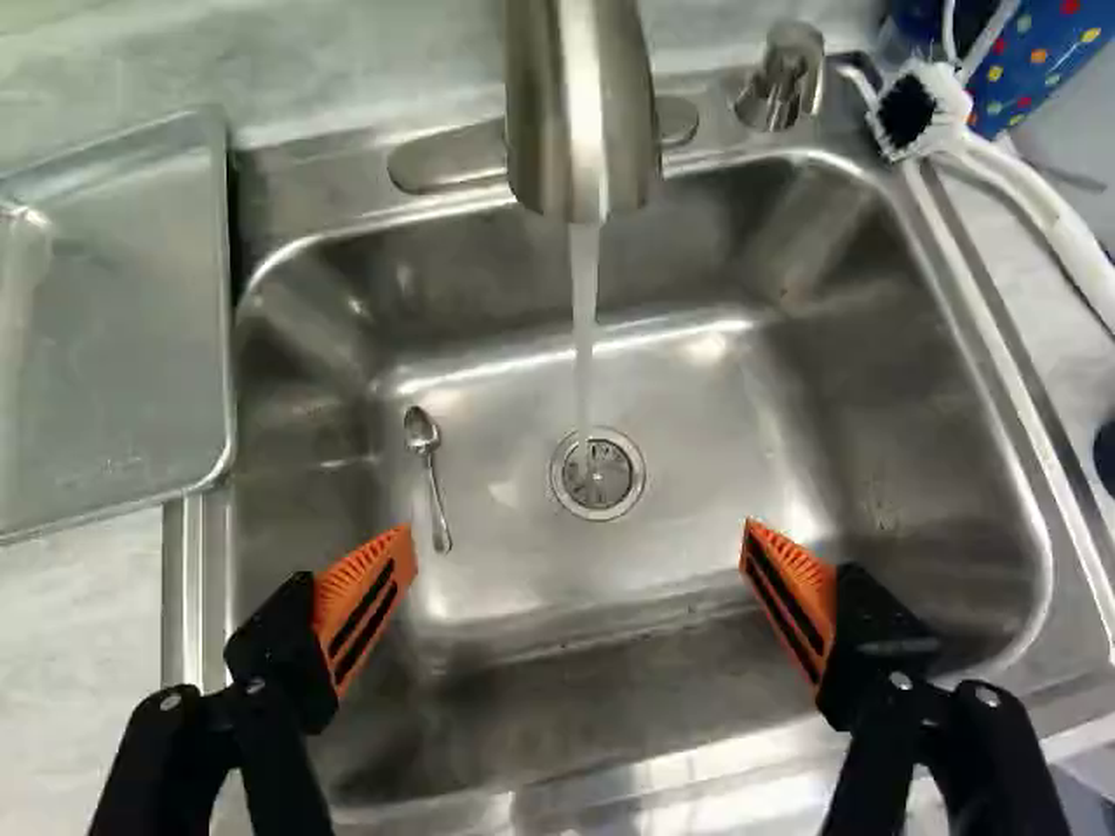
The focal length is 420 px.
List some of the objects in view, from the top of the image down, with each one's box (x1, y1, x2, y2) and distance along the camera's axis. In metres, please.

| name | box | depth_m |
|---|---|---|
| stainless steel faucet | [505, 0, 660, 223] | 0.121 |
| stainless steel faucet | [733, 21, 824, 131] | 0.324 |
| white dish brush | [868, 57, 1115, 334] | 0.301 |
| stainless steel sink | [167, 78, 1112, 834] | 0.488 |
| metal spoon | [402, 406, 451, 554] | 0.490 |

